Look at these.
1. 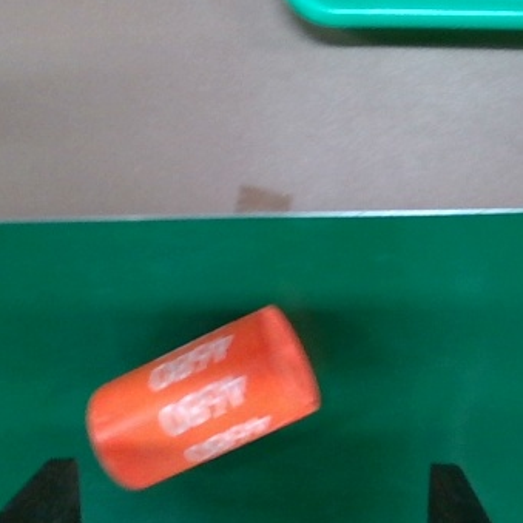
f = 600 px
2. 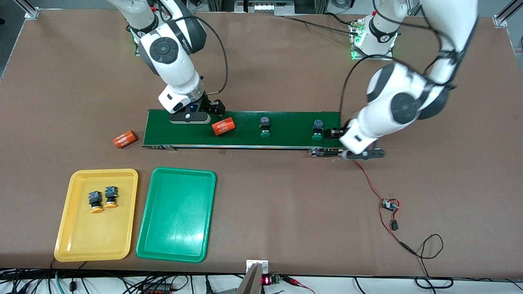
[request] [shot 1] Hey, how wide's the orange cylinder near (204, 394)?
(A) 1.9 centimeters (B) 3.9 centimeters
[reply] B
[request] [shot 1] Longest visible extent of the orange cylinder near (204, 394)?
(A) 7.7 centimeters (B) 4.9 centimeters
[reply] A
